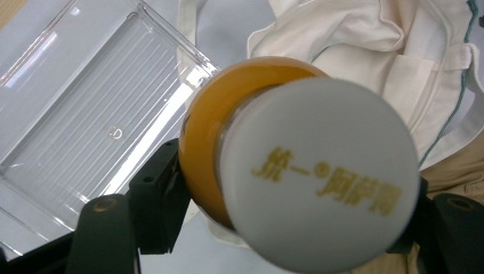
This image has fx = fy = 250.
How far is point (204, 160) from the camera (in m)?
0.08
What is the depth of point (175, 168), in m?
0.09
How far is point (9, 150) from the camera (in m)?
0.29
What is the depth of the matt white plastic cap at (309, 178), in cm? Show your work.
Physical size ≈ 4.0 cm
Edge pixels: (227, 203), (414, 147)
Size in the image = √((414 − 227)² + (203 − 147)²) = 195 px
Distance from the camera = focal length × physical size ÷ size in the image = 250 × 4.0 ÷ 195 = 5.1 cm
